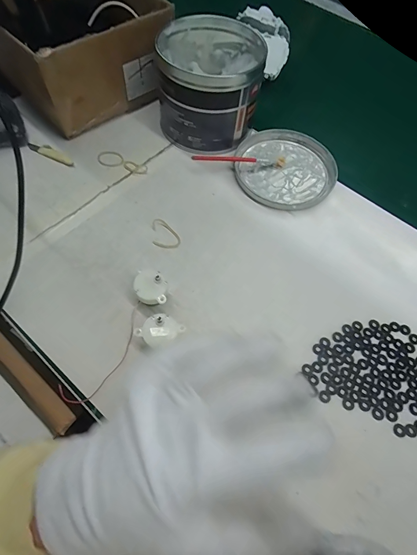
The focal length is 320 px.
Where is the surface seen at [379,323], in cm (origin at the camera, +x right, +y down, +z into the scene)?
(17.4, 4.7, 32.6)

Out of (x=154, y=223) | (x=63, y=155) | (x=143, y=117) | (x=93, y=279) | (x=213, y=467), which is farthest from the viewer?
(x=143, y=117)

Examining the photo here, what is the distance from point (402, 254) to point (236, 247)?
0.635 ft

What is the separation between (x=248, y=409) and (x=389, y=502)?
7.19 inches

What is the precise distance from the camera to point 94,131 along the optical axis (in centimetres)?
43.0

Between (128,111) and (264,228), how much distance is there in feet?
0.864

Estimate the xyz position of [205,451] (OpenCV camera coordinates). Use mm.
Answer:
(-1, 86, 158)

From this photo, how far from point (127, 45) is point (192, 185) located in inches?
7.17

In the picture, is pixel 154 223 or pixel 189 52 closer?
pixel 154 223

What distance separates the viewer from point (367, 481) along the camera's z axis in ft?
0.855

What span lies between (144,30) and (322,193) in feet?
0.959

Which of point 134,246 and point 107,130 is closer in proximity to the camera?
point 134,246

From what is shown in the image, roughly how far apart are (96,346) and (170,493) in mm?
174

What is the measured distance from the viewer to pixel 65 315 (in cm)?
30.9

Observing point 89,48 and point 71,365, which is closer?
point 71,365

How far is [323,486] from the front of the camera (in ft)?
0.844

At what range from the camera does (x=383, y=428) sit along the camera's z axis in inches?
11.04

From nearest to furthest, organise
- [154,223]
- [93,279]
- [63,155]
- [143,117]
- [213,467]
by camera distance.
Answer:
[213,467] → [93,279] → [154,223] → [63,155] → [143,117]

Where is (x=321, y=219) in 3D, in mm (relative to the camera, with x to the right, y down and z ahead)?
(137, -70, 388)

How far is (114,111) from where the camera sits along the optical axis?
437mm

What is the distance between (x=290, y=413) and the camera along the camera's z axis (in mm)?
171

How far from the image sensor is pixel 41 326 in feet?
0.989

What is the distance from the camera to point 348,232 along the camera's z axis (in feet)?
1.258
